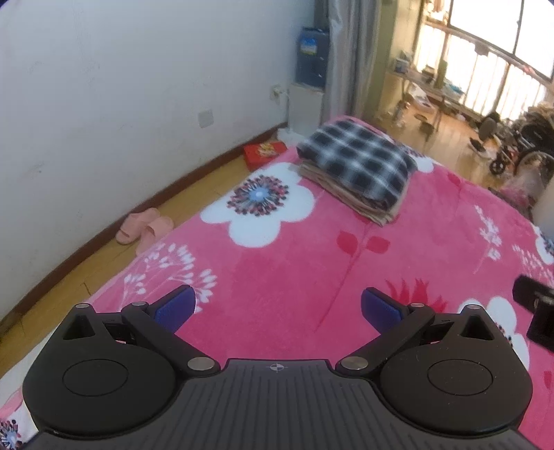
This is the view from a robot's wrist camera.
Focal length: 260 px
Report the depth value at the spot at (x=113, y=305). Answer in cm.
~35.4 centimeters.
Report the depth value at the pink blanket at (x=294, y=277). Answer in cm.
~40.6 centimeters.
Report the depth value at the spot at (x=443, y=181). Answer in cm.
~59.0 centimeters.
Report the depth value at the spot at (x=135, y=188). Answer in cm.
~103.3 centimeters.
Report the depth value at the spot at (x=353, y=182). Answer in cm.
~48.7 centimeters.
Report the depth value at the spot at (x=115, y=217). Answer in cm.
~101.0 centimeters.
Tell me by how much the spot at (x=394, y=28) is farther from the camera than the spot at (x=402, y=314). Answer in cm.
~113.9 centimeters.
